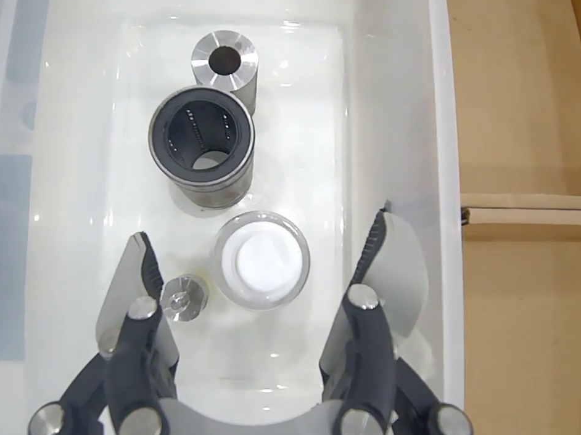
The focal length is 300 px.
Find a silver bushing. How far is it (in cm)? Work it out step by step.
Pixel: (224, 67)
Edges: (196, 45), (256, 80)
Span in pixels = √((256 − 196)² + (80 − 45)²) = 69 px
Real span ≈ 4.0 cm
Depth = focal length × real span / span in pixels = 300 × 4.0 / 69 = 17.4 cm
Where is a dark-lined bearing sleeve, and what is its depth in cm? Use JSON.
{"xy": [201, 146], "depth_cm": 19.8}
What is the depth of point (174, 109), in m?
0.143
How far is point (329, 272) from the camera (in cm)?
20.9
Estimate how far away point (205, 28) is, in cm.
21.8
